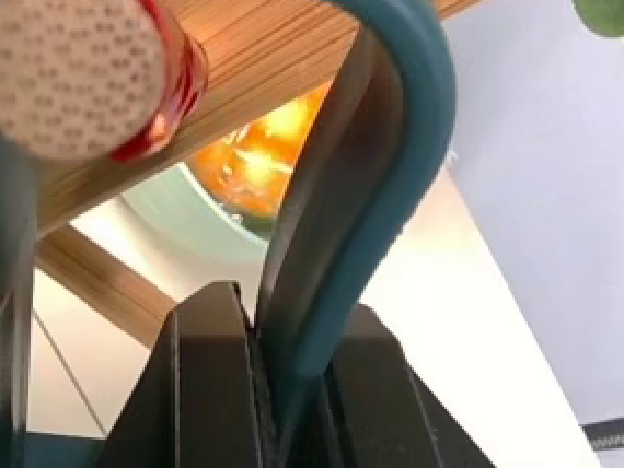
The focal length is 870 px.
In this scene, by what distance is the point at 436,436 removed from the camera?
0.07 metres

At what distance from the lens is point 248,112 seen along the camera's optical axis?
0.385 feet

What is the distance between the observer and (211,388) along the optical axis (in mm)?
70

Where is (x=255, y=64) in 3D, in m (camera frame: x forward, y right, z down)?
(0.114, -0.008, -0.022)

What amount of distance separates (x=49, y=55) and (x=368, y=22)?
22mm

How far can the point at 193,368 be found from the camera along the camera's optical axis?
7.2cm

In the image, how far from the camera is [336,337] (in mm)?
72

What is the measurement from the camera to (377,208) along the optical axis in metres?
0.07

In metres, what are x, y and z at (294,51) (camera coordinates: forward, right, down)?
(0.109, -0.002, -0.023)

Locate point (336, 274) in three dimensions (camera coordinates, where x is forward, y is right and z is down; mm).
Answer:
(69, 2, 3)

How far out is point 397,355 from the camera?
0.255 ft

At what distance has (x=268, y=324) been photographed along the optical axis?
3.07 inches

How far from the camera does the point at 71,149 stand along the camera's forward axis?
60 mm
